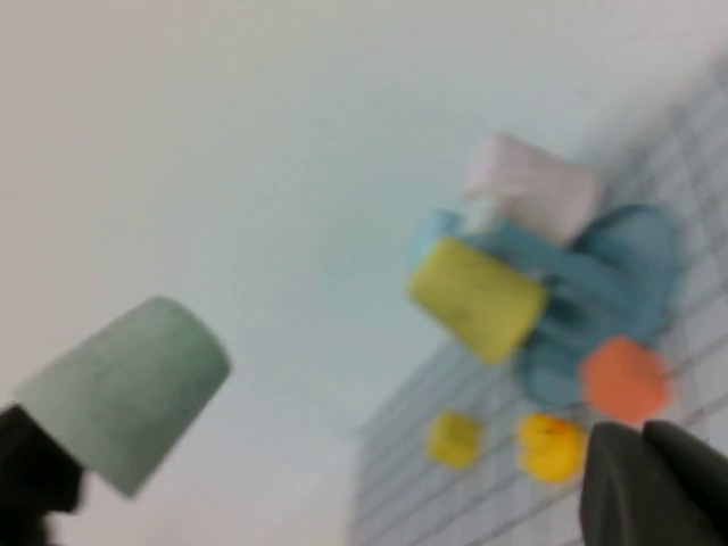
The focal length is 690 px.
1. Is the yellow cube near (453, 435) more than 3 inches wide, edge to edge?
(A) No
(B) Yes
A
